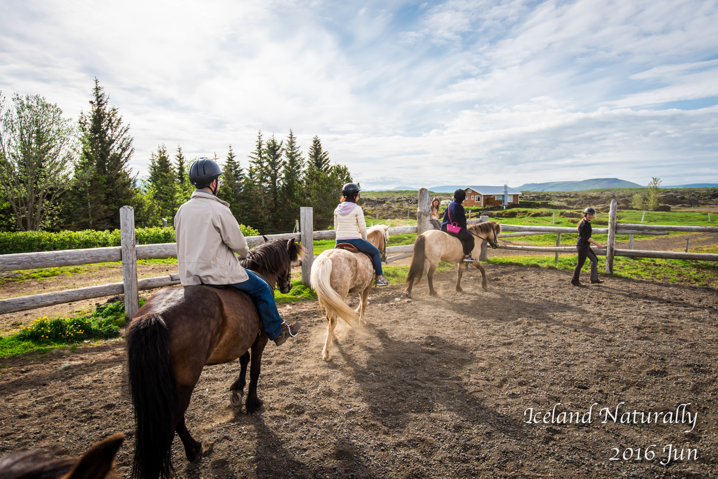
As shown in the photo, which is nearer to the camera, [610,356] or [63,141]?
[610,356]

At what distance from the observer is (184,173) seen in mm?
50438

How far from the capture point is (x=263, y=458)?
9.55 feet

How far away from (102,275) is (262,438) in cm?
1051

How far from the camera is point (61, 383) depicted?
4.19m

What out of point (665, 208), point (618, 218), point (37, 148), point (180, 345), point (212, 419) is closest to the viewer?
point (180, 345)

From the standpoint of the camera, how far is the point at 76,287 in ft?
29.7

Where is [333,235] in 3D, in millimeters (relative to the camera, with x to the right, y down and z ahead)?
(-700, -103, 9148)

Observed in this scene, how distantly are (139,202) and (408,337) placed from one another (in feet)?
106

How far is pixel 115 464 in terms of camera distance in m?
3.04

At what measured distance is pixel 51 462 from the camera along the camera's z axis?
1113 millimetres

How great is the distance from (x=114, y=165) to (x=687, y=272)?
123ft

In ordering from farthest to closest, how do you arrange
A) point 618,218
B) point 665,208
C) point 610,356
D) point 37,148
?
point 665,208
point 618,218
point 37,148
point 610,356

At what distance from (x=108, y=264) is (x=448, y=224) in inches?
528

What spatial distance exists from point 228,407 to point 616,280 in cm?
1035

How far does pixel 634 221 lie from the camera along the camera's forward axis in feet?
118

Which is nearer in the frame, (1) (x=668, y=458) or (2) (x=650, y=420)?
(1) (x=668, y=458)

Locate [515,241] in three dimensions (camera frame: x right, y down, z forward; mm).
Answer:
(11886, 146, 24859)

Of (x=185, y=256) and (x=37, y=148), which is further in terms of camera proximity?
(x=37, y=148)

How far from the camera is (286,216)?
44.0 metres

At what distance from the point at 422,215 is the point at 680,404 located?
26.0 feet

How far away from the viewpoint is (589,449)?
9.68 feet

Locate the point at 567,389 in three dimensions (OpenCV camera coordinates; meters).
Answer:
(2.49, 1.79, 3.91)
